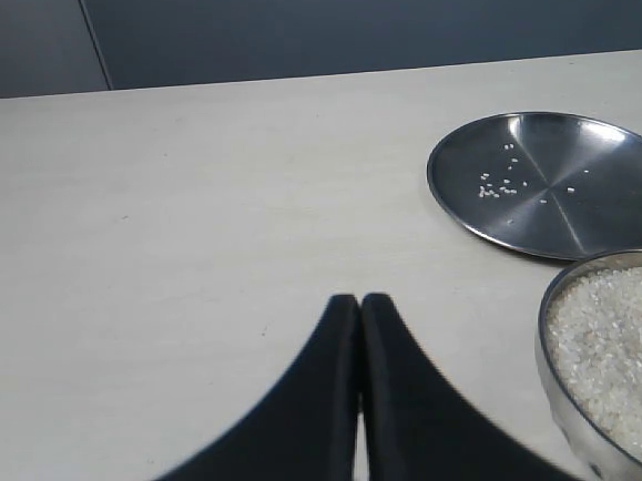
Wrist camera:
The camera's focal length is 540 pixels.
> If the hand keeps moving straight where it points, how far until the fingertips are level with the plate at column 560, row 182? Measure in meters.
About 0.329 m along the axis.
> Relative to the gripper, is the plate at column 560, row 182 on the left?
no
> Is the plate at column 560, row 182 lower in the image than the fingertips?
No.
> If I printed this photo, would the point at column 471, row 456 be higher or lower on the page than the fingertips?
In the photo, the point at column 471, row 456 appears lower than the fingertips.
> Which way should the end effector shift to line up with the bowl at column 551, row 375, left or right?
From what I can see, right.
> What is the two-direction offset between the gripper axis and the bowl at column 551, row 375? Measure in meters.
To center the bowl at column 551, row 375 on the tool axis, the gripper moves 0.084 m to the right and 0.086 m down.
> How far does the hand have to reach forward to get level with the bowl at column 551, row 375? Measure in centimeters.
Roughly 9.3 cm.
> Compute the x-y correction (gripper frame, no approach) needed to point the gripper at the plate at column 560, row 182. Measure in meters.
Shift 0.171 m to the right and 0.082 m down.
